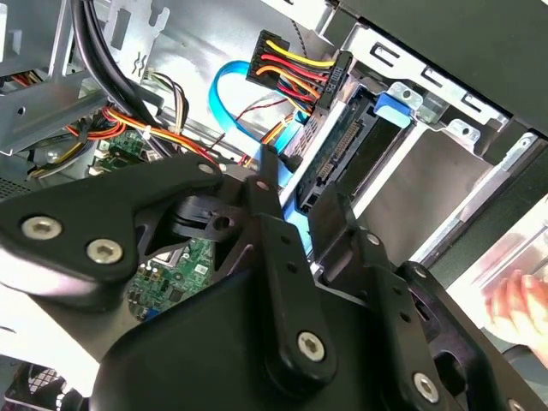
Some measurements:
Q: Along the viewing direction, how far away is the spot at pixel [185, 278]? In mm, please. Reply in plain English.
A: About 397 millimeters.
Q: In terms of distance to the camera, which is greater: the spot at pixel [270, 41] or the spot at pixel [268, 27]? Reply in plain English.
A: The farther one is the spot at pixel [268, 27].
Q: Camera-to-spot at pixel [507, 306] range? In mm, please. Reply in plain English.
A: The camera is 384 millimeters from the spot at pixel [507, 306].
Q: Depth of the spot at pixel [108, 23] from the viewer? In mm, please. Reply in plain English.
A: That's 229 millimeters.
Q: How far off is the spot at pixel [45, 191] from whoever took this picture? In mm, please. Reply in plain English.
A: Approximately 71 millimeters.
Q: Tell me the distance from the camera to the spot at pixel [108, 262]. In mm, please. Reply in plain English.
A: It's 63 millimeters away.
